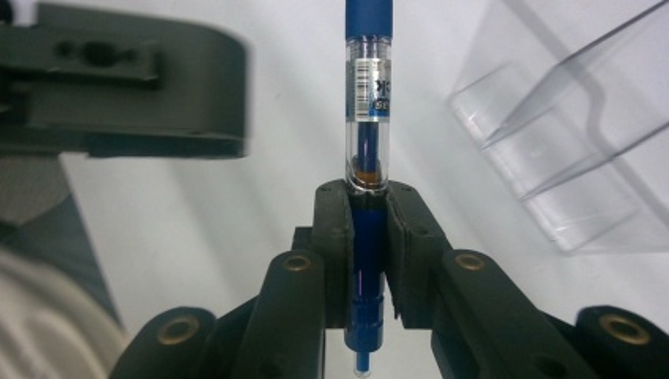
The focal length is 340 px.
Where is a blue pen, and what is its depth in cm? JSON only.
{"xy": [370, 19], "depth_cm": 8.9}
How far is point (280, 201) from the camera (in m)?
0.23
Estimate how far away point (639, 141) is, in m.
0.21
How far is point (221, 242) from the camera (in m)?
0.23
